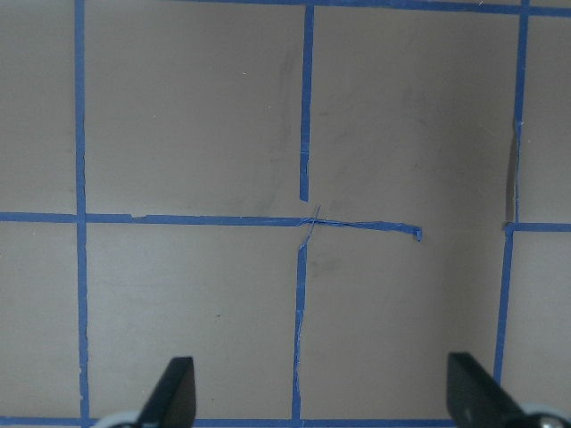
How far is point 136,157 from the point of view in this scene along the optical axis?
1.465ft

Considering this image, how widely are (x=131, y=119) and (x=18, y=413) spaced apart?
36.2 cm

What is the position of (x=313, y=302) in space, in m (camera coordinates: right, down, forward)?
(0.031, 0.099, 0.471)

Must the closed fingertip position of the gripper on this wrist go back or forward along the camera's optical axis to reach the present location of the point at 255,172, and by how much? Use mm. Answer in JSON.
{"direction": "forward", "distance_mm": 293}

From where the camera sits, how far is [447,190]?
1.517ft

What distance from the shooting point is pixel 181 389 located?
128 mm

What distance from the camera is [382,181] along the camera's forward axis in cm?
45.9

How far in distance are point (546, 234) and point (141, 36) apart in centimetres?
49.7

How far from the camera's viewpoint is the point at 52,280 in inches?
18.00

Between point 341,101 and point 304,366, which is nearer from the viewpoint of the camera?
point 341,101

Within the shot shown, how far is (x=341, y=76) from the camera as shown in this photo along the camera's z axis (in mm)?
445

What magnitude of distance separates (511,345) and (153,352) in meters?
0.42

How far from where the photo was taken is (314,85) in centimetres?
44.5

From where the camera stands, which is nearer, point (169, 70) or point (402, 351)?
point (169, 70)

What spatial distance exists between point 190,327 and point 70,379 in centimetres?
14.9

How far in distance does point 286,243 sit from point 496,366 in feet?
0.95

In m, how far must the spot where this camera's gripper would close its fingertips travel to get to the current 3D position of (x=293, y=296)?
0.31

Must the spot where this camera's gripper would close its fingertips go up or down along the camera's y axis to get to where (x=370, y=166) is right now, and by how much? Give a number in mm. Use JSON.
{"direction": "up", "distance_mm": 112}

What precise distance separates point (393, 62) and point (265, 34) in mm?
141

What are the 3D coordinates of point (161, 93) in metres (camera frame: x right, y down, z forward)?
(-0.134, -0.130, 0.440)

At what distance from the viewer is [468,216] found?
467mm

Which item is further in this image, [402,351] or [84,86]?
[402,351]

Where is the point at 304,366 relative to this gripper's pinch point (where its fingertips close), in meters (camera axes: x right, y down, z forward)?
(0.009, 0.117, 0.318)

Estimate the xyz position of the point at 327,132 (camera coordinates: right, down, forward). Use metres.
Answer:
(0.045, -0.091, 0.451)

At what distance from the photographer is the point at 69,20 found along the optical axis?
42.9cm
